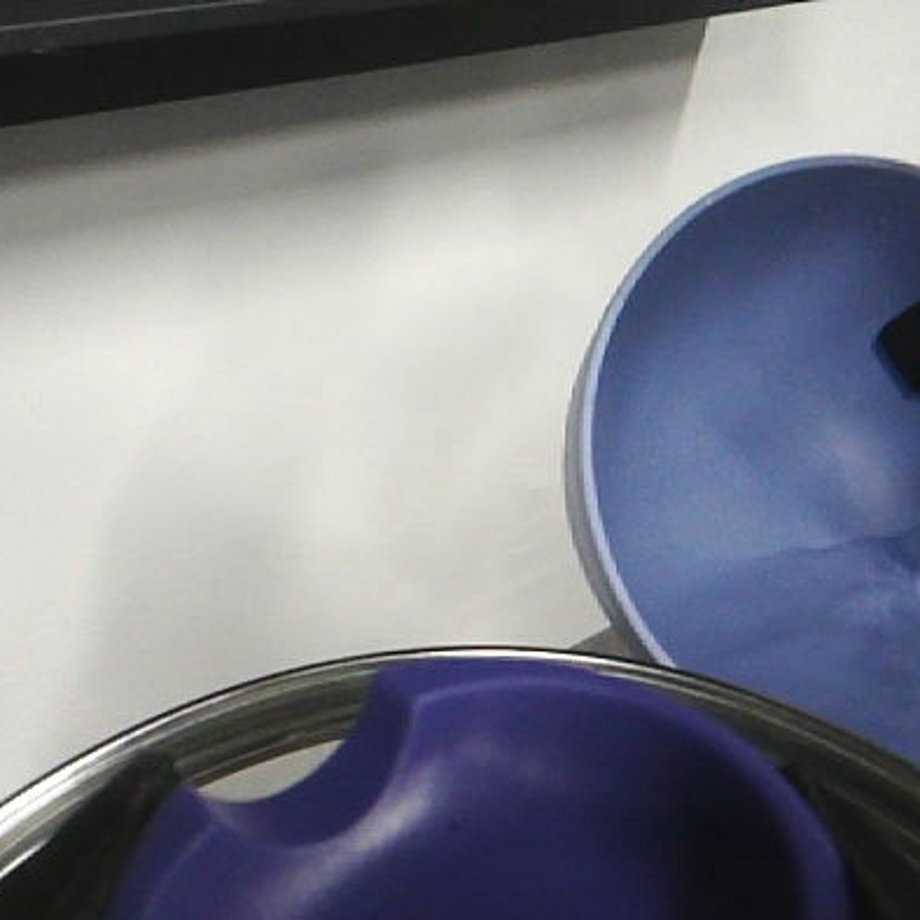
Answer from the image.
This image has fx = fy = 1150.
The off-center distance of the blue bowl at <811, 535> from the gripper centerline is 0.103 metres to the right.
Counting only the direction the gripper points, the blue bowl at <811, 535> is ahead of the jaw tips by 0.217 metres.
